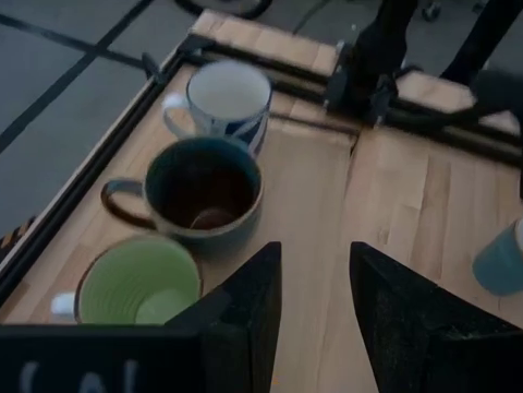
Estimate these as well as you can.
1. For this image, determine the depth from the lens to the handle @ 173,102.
356 mm
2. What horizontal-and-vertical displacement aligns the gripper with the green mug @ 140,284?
Left 132 mm, down 106 mm
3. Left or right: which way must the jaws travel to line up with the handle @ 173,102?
Left
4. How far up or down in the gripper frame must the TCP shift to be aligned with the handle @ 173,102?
Up 26 mm
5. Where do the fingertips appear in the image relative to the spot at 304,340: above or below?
Above
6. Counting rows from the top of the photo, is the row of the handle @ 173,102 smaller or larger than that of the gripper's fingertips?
Smaller
